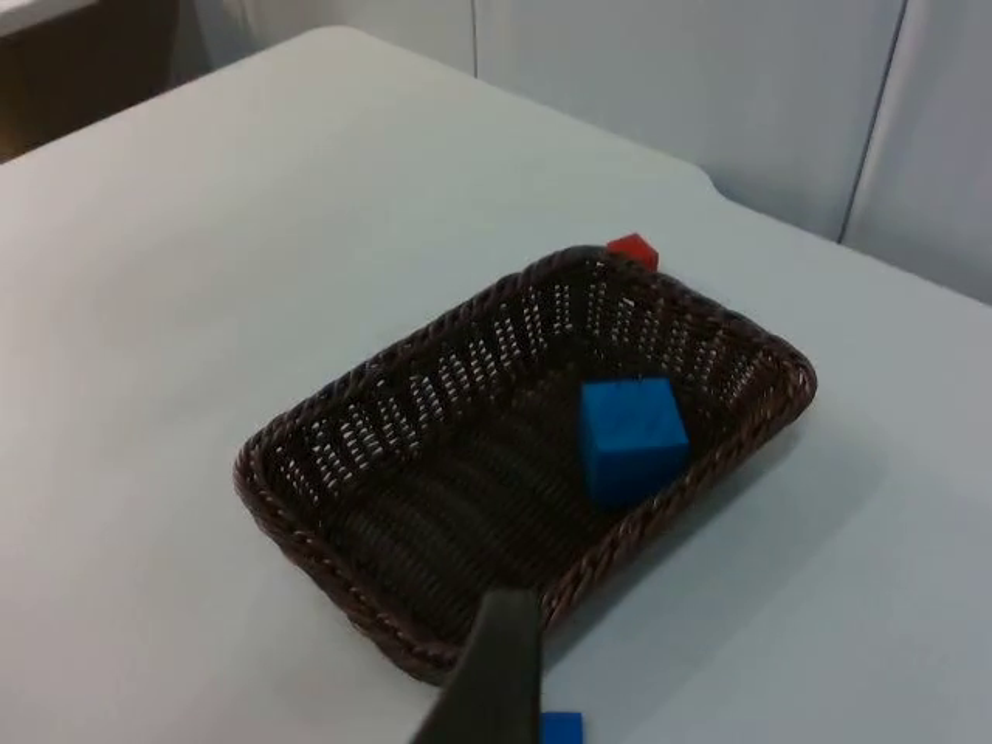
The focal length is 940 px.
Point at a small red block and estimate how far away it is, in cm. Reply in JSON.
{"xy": [631, 241], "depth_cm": 69.1}
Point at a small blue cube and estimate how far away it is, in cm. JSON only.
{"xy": [636, 442], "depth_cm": 50.0}
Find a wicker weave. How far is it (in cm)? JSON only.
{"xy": [419, 484], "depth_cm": 55.3}
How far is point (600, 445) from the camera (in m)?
0.499
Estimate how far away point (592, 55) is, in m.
0.835
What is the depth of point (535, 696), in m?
0.087
